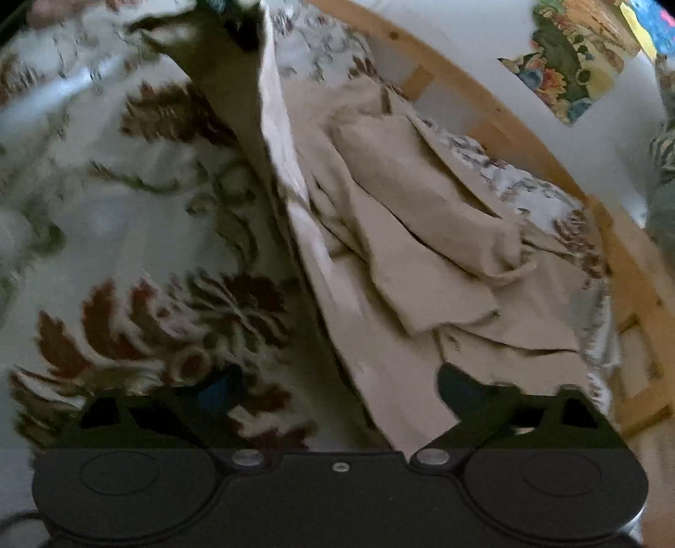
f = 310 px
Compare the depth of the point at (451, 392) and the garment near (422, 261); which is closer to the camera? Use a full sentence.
Between the point at (451, 392) and the garment near (422, 261), the one more in the foreground is the point at (451, 392).
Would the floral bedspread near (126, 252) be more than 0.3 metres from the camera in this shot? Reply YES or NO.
NO
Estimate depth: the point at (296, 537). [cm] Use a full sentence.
From the viewpoint of this photo, the point at (296, 537) is 3.6 centimetres away.
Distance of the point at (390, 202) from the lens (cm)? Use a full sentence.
From the lens, the point at (390, 202) is about 32.1 centimetres away.
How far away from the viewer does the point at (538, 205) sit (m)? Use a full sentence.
The camera is separated from the point at (538, 205) by 0.465 metres.
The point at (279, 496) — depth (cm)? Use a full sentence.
The depth of the point at (279, 496) is 4.4 centimetres.
